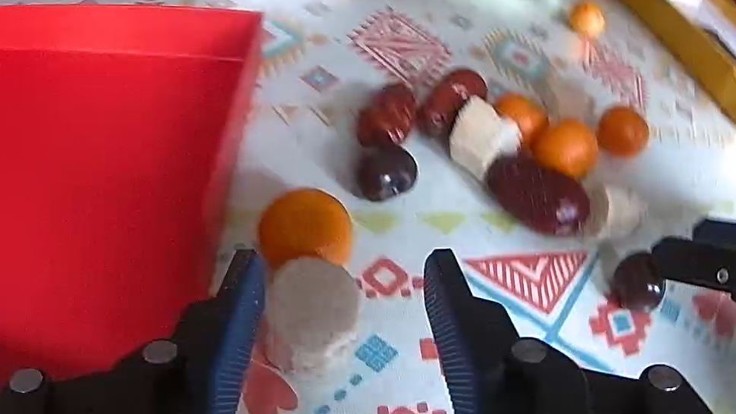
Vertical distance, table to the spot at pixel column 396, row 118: 2.4 centimeters
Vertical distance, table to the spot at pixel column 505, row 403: 8.8 centimeters
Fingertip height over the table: 4.9 centimeters
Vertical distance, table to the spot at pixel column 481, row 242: 0.0 centimeters
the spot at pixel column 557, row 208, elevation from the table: 2.4 centimeters
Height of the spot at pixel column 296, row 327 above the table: 3.0 centimeters
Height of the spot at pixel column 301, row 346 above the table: 2.9 centimeters
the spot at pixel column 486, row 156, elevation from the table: 2.0 centimeters
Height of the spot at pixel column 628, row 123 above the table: 2.7 centimeters
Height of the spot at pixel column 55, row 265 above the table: 0.0 centimeters
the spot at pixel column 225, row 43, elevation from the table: 1.5 centimeters
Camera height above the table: 16.3 centimeters
